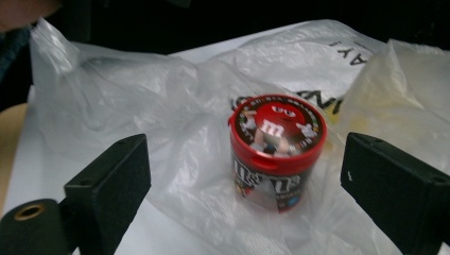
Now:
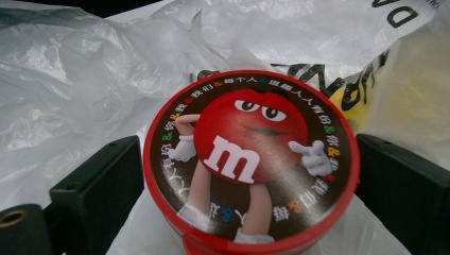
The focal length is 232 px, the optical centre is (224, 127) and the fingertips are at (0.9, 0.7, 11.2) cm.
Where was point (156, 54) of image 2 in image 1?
[212, 84]
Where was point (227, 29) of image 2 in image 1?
[257, 70]
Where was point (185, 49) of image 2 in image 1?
[228, 81]
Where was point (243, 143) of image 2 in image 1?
[276, 123]
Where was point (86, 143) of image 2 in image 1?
[166, 134]
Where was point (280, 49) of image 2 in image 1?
[292, 84]
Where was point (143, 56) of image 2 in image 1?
[204, 85]
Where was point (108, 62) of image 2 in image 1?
[187, 88]
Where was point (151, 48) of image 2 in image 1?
[210, 80]
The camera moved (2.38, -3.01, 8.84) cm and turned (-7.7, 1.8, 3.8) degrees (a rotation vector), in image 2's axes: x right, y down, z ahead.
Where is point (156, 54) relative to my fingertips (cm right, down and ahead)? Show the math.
In image 1: (212, 84)
Lens distortion: small
Corrected for the turn = (212, 84) rotated by (7.7, -1.8, -3.8) degrees = (200, 52)
Disparity in x = 200 - 156 = 44 px
Pixels from centre = 200 - 224 = -24 px
Depth = (focal length * move right - pixels from centre * move ahead) / disparity = (232 * 2.38 - (-24) * 8.84) / 44 = (552.16 - (-212.16)) / 44 = 764.32 / 44 = 17.4 cm
Right of the camera = (x - centre x) * depth / focal length = (156 - 224) * 17.4 / 232 = -5.1 cm
Down from the camera = (y - centre y) * depth / focal length = (54 - 127) * 17.4 / 232 = -5.5 cm
Offset = (right, down, depth) - fingertips = (-5.1, -5.5, 17.4) - (0.9, 0.7, 11.2) = (-6.0, -6.2, 6.2) cm
Between the fingers? no
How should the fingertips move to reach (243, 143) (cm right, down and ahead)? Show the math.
In image 1: (276, 123)
Lens distortion: small
Corrected for the turn = (276, 123) rotated by (7.7, -1.8, -3.8) degrees = (268, 88)
Disparity in y = 88 - 143 = -55 px
Pixels from centre = 88 - 127 = -39 px
Depth = (focal length * move down - pixels from centre * move ahead) / disparity = (232 * (-3.01) - (-39) * 8.84) / (-55) = (-698.32 - (-344.76)) / (-55) = -353.56 / (-55) = 6.4 cm
Right of the camera = (x - centre x) * depth / focal length = (243 - 224) * 6.4 / 232 = 0.5 cm
Down from the camera = (y - centre y) * depth / focal length = (143 - 127) * 6.4 / 232 = 0.4 cm
Offset = (right, down, depth) - fingertips = (0.5, 0.4, 6.4) - (0.9, 0.7, 11.2) = (-0.4, -0.3, -4.8) cm
Between the fingers? maybe
